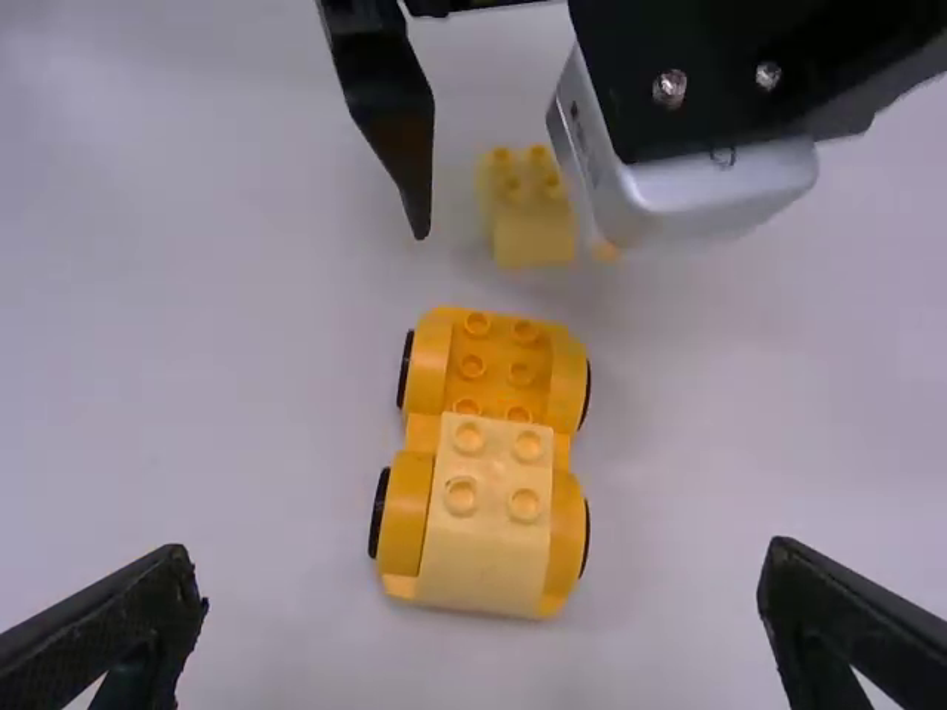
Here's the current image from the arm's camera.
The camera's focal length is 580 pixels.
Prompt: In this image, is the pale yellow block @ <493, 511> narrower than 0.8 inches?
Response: Nope

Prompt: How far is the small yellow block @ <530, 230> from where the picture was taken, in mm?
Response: About 228 millimetres

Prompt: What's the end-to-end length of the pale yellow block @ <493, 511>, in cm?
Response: About 5.1 centimetres

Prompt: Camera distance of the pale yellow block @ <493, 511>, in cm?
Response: About 15.0 centimetres

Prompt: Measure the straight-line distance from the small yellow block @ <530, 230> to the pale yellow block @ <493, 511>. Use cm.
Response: About 12.1 centimetres

